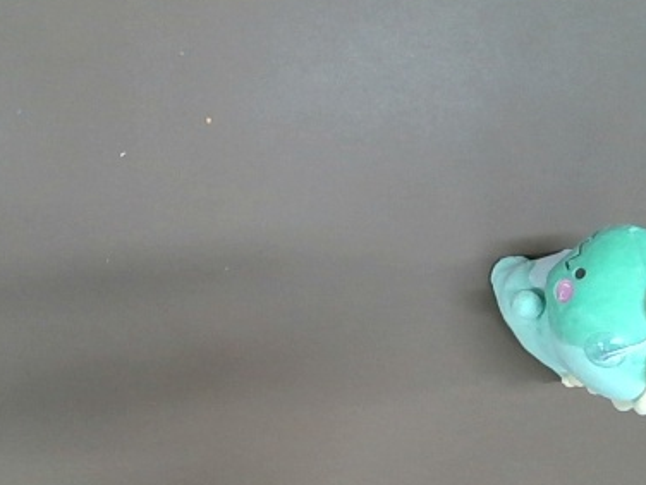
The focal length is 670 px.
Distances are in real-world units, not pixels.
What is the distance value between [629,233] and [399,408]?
274 mm

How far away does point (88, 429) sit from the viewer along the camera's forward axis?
24.73 inches

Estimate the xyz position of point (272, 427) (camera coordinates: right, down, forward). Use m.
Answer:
(-0.049, 0.179, 0.632)

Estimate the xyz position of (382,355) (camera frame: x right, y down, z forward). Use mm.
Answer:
(55, 106, 625)

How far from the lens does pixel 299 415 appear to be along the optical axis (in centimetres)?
63.1

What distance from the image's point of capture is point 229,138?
1.949 feet

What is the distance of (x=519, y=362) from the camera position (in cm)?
63.0

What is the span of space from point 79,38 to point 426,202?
1.105 ft

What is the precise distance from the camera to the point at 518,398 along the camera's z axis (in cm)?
63.4

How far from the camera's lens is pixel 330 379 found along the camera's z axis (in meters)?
0.63

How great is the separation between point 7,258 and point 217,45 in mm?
273

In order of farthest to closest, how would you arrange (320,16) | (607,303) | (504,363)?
1. (504,363)
2. (320,16)
3. (607,303)

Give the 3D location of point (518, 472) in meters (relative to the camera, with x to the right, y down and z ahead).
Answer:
(0.191, 0.225, 0.645)

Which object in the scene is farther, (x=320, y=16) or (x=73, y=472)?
(x=73, y=472)

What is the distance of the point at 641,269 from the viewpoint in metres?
0.45

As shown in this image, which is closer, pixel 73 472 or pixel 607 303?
pixel 607 303

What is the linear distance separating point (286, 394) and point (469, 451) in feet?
0.62

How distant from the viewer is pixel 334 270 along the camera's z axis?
2.010 ft

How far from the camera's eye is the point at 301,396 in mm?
629

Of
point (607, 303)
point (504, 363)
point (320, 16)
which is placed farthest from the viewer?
point (504, 363)

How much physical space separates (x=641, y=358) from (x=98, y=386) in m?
0.47

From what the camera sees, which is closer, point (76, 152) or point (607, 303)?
point (607, 303)

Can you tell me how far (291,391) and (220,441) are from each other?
86 mm
